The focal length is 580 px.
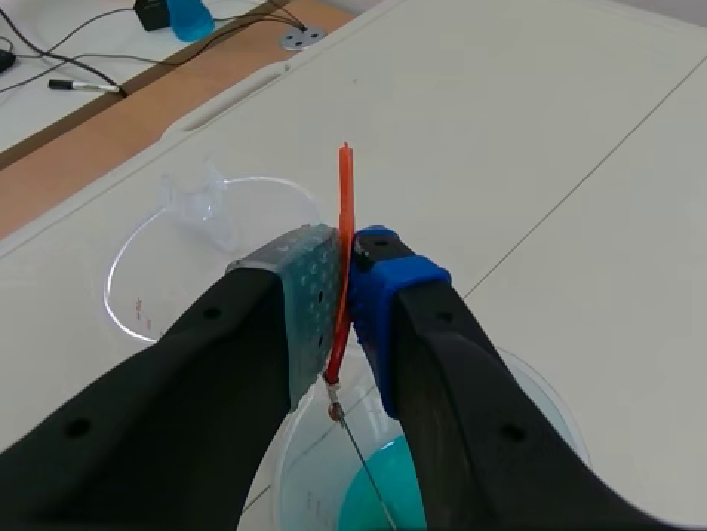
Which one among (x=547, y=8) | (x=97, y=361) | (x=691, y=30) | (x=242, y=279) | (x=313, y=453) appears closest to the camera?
(x=242, y=279)

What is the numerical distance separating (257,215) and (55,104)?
2.311ft

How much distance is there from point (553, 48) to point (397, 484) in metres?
0.355

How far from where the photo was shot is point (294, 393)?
0.111 m

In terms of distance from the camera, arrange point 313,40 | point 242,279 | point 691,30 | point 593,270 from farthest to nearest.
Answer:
point 313,40
point 691,30
point 593,270
point 242,279

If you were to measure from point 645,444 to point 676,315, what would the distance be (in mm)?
72

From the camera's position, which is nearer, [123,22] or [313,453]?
[313,453]

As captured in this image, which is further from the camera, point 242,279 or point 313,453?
point 313,453

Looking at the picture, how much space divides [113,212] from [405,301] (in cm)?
35.7

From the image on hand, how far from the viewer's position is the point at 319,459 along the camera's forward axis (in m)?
0.209

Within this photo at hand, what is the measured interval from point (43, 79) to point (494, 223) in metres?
0.915

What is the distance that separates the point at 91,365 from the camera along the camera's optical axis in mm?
333

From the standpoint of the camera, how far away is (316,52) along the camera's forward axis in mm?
487

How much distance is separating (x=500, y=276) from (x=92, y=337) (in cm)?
23.5

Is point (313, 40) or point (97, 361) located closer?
point (97, 361)

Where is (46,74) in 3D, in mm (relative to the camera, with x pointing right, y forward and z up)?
(-509, 983, 317)

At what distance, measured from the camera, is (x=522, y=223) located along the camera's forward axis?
337 mm

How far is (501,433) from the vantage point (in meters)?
0.066

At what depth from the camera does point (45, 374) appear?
335 mm

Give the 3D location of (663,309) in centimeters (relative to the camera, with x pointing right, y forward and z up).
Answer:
(15.9, 28.6, -2.3)

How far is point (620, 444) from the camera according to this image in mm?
252

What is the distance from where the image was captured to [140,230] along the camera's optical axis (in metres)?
0.392

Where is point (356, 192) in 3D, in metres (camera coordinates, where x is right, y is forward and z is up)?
(0.002, 0.380, 0.048)
